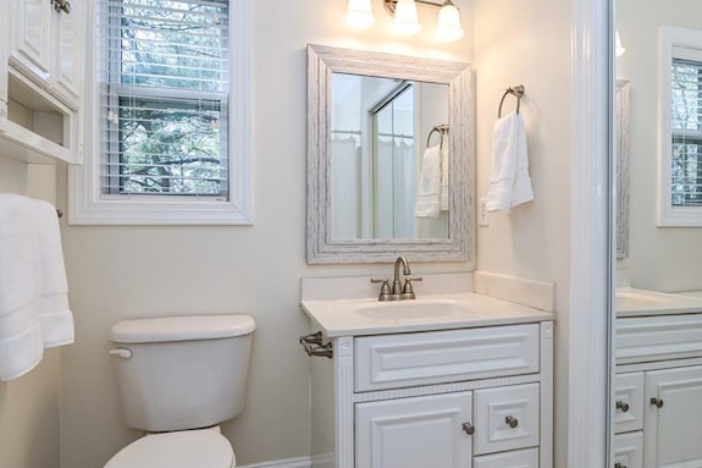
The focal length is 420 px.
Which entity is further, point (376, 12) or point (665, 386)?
point (376, 12)

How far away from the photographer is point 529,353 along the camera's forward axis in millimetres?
1430

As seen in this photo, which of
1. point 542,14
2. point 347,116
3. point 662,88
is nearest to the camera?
point 662,88

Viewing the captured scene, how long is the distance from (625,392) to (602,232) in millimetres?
530

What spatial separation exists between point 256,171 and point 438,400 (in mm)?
1108

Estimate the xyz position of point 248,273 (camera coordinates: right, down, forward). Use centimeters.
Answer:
(-42, 16, 175)

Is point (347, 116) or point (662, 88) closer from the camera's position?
point (662, 88)

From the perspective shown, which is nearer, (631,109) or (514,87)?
(631,109)

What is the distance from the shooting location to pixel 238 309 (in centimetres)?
174

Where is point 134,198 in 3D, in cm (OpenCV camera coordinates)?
(-84, -14, 167)

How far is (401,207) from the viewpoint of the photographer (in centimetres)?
188

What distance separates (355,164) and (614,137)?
963mm

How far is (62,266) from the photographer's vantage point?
129 cm

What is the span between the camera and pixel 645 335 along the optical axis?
1342mm

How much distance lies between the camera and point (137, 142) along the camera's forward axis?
1.69 m

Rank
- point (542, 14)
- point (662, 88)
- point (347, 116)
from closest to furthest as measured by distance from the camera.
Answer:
point (662, 88) → point (542, 14) → point (347, 116)

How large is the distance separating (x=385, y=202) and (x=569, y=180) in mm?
746

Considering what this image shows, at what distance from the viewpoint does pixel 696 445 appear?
1210 millimetres

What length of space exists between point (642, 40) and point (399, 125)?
3.00 ft

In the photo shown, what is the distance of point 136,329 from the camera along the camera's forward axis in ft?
4.87

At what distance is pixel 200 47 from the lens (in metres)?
1.74

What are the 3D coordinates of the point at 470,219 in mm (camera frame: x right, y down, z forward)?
(557, -68, 1954)

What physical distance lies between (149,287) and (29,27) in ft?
3.05
